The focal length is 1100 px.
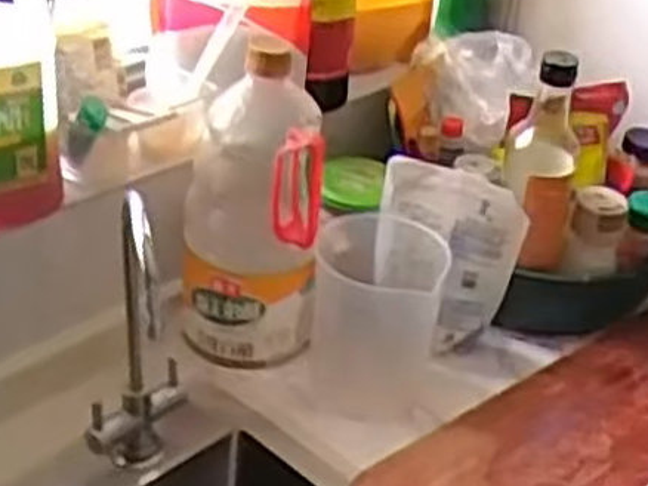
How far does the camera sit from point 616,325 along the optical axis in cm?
102.7

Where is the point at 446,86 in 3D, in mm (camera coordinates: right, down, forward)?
(123, -157, 1102)

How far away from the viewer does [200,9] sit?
0.97 m

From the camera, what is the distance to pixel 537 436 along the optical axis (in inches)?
34.73

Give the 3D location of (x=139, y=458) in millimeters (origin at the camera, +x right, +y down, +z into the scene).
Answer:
(-142, 167, 877)

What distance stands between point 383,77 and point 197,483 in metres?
0.48

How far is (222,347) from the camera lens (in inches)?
36.34

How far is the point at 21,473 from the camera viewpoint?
84.9 centimetres

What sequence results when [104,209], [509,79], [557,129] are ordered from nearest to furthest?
1. [104,209]
2. [557,129]
3. [509,79]

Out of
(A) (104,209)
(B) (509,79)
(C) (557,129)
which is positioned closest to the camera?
(A) (104,209)

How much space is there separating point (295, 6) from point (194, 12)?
0.292 ft

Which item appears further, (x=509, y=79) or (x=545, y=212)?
(x=509, y=79)

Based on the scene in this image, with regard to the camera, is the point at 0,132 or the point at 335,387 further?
the point at 335,387

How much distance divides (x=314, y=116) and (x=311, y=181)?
0.190ft

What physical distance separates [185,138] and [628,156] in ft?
1.42

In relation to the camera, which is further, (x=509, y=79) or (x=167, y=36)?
(x=509, y=79)

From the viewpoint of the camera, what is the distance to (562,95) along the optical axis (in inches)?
37.06

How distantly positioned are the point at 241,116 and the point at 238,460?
27.8cm

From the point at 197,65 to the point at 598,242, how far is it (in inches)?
15.71

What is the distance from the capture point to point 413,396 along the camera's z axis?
958 millimetres

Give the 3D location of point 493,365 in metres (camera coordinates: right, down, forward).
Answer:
(0.154, 0.111, 0.996)

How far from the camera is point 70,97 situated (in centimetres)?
90.7

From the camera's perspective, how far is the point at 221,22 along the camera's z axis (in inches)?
38.72
